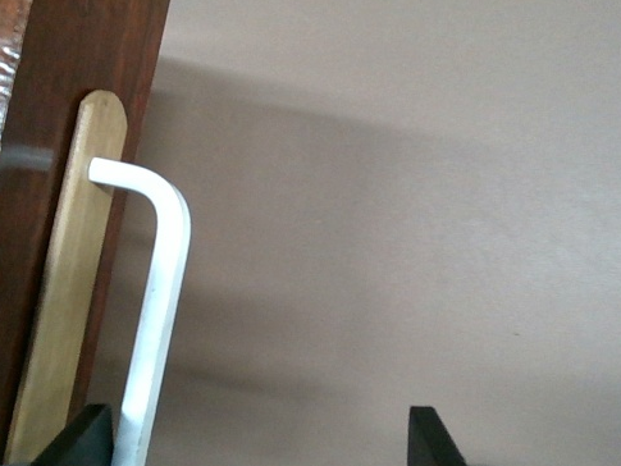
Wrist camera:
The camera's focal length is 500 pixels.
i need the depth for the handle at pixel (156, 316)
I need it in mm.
144 mm
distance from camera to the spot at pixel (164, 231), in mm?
145 mm
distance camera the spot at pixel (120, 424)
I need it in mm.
145 mm
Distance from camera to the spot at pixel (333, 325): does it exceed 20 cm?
yes
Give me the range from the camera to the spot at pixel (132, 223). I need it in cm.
29.9 cm
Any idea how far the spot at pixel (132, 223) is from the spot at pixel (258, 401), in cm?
13.1 cm
